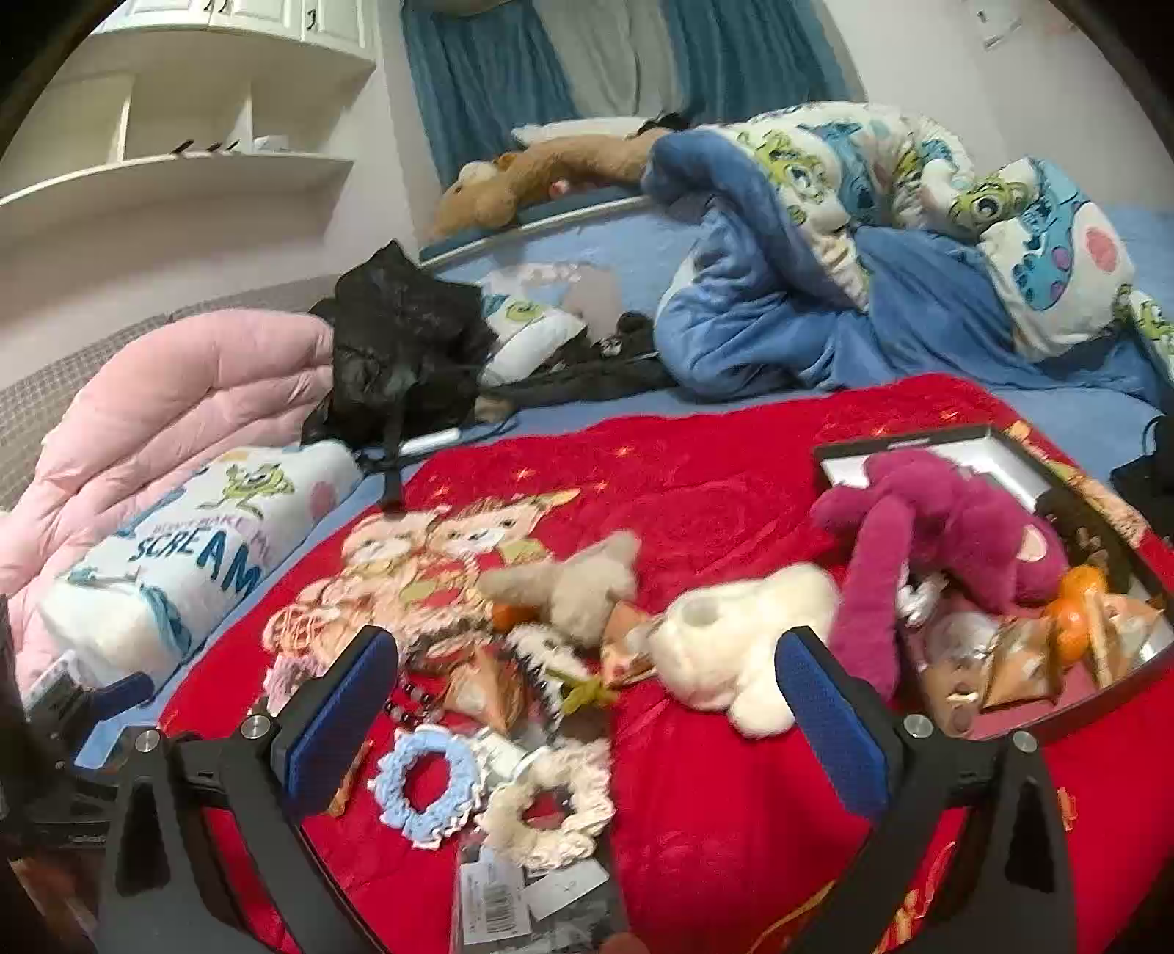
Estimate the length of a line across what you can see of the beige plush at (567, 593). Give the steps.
True size ≈ 5.5 cm
Opposite edges: (557, 560), (584, 646)
Size in the image = √((584 − 557)² + (646 − 560)²) = 90 px
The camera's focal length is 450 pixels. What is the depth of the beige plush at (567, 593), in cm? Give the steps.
Distance from the camera = focal length × true size / size in the image = 450 × 5.5 / 90 = 27.5 cm
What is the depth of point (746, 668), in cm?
19.6
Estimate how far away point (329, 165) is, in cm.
109.6
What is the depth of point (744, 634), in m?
0.202
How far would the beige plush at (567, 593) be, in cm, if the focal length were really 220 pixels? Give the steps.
Distance from the camera = focal length × true size / size in the image = 220 × 5.5 / 90 = 13.4 cm
